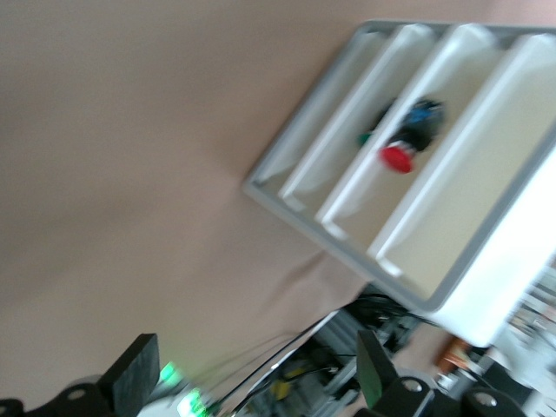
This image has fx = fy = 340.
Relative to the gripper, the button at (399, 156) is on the right.
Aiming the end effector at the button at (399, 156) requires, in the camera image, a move up.
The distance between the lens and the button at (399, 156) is 0.346 m.
